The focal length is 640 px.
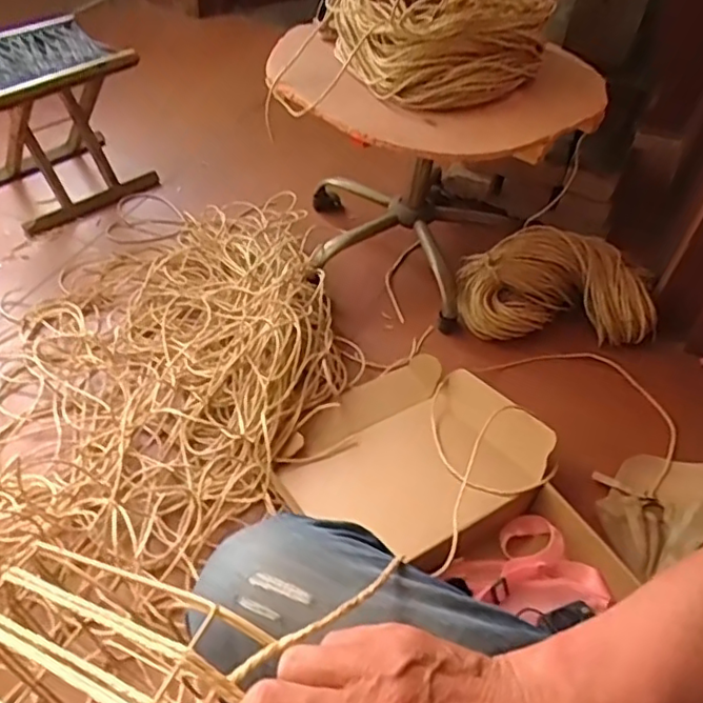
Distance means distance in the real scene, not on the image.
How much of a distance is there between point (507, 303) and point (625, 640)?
0.937m

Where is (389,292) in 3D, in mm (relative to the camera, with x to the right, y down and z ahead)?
(75, -116, 1262)

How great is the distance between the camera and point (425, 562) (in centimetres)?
82.2

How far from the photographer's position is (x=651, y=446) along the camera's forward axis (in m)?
1.124

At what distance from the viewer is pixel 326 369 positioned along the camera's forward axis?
1086mm

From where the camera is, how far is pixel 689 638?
31.5cm

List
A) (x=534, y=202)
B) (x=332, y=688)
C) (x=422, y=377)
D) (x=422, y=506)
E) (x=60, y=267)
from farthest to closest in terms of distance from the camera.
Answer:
1. (x=534, y=202)
2. (x=60, y=267)
3. (x=422, y=377)
4. (x=422, y=506)
5. (x=332, y=688)

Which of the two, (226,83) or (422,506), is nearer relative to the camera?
(422,506)

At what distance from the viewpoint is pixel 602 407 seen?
1.153 metres

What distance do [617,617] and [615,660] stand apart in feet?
0.098

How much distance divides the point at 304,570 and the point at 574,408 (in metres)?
0.863

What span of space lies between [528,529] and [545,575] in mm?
77

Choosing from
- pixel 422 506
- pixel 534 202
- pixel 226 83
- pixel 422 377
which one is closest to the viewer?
pixel 422 506

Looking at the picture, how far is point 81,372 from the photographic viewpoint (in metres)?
1.066

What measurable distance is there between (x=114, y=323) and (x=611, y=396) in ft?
2.954

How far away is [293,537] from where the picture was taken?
1.385ft

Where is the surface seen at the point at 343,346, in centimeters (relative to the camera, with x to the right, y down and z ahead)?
(-1.4, -0.8, 114.9)

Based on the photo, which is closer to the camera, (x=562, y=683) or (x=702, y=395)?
(x=562, y=683)

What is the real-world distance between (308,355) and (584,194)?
67.4cm

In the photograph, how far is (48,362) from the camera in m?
1.079

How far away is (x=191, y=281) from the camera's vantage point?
120.4cm

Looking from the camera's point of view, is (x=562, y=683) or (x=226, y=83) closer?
(x=562, y=683)

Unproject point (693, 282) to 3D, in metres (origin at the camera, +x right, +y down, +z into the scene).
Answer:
(0.600, -0.121, 1.132)
